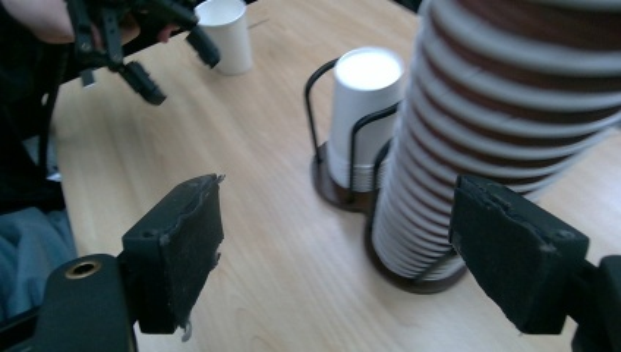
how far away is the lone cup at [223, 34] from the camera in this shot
433 millimetres
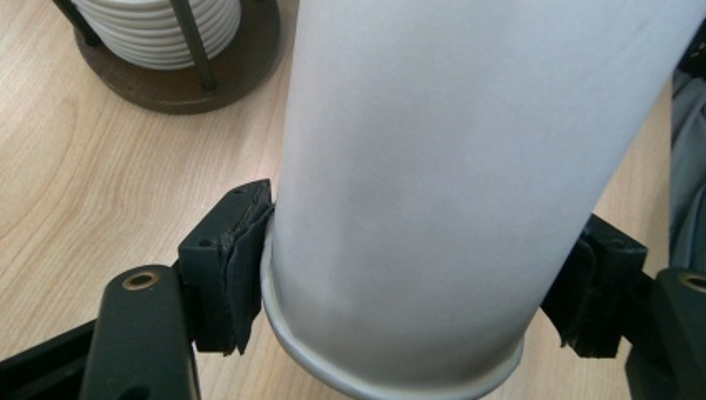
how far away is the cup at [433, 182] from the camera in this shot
45 millimetres
